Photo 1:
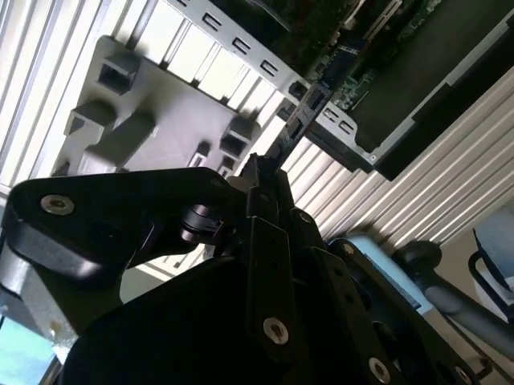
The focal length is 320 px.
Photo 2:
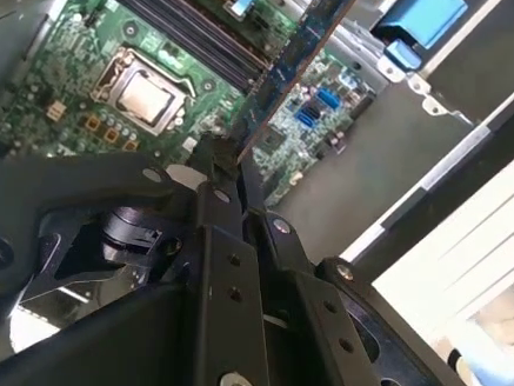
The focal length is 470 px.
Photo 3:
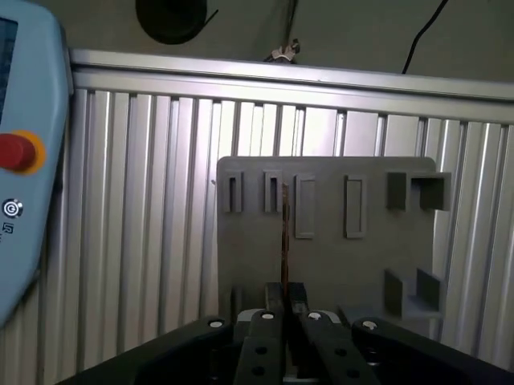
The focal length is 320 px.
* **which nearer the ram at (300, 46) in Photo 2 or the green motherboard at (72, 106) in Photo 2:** the ram
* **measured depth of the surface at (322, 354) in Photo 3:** 90 mm
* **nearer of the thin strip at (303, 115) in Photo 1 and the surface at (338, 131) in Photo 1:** the thin strip at (303, 115) in Photo 1
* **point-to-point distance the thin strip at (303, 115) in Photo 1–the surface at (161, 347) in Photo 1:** 117 mm
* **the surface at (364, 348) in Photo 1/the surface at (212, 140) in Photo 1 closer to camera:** the surface at (364, 348) in Photo 1
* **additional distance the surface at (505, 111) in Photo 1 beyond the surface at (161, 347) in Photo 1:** 335 mm
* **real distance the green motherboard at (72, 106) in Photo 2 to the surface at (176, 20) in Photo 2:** 114 mm
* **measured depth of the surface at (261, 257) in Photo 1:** 81 mm
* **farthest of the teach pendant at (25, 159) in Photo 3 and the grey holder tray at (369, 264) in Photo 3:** the grey holder tray
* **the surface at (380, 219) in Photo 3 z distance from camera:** 300 mm
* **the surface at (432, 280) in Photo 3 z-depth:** 281 mm
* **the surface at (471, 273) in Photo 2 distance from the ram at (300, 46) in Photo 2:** 474 mm
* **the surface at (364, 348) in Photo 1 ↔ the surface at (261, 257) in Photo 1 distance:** 31 mm
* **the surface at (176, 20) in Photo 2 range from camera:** 347 mm
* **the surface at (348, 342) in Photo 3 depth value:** 97 mm
